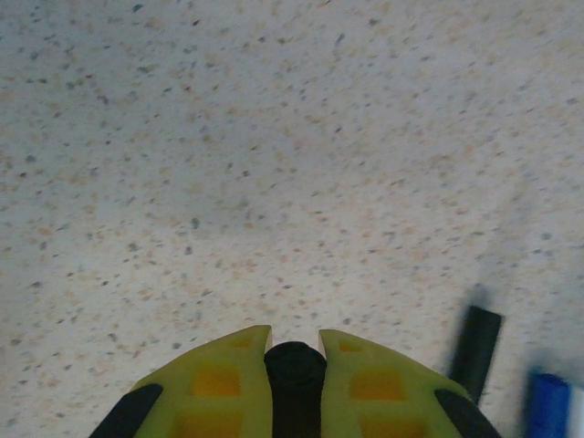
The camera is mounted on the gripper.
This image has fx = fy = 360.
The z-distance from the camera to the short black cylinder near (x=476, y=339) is six inches.
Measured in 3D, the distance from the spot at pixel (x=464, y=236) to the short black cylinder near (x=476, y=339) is two inches.
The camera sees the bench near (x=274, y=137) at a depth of six inches.
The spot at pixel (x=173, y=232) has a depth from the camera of six inches.
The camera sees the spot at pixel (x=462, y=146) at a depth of seven inches.
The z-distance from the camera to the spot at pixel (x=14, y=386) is five inches.
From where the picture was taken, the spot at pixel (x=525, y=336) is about seven inches away.
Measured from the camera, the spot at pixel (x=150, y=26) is six inches away.
